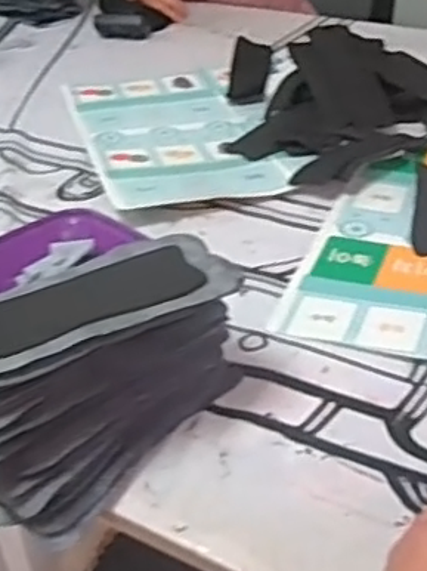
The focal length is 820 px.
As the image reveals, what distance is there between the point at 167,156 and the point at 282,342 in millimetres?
457

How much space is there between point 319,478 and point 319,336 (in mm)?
181

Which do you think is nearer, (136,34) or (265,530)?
(265,530)

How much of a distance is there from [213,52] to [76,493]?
41.61 inches

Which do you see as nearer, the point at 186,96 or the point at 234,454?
the point at 234,454

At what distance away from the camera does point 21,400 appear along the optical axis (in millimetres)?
599

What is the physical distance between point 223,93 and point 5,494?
89.7 cm

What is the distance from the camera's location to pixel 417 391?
749 mm

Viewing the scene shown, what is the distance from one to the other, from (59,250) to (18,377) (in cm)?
41.1

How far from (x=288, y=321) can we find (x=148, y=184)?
1.118ft

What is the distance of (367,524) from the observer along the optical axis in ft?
2.089

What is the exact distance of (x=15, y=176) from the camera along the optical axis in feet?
3.899

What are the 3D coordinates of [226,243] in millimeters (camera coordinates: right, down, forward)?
(17, -51, 1000)

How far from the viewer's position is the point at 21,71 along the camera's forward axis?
1.537 metres

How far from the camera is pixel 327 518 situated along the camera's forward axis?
0.647 meters

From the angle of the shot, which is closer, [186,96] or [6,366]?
[6,366]

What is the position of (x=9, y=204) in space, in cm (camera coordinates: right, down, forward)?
(-27.0, -10.7, 111.3)

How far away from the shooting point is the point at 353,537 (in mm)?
630

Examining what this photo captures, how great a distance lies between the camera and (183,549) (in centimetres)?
63.9

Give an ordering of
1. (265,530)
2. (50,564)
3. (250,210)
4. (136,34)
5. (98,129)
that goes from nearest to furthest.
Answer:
1. (265,530)
2. (50,564)
3. (250,210)
4. (98,129)
5. (136,34)

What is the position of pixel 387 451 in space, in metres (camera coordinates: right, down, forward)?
(0.148, 0.141, 0.692)

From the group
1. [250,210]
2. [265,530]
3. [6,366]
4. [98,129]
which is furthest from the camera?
[98,129]

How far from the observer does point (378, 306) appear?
33.24 inches
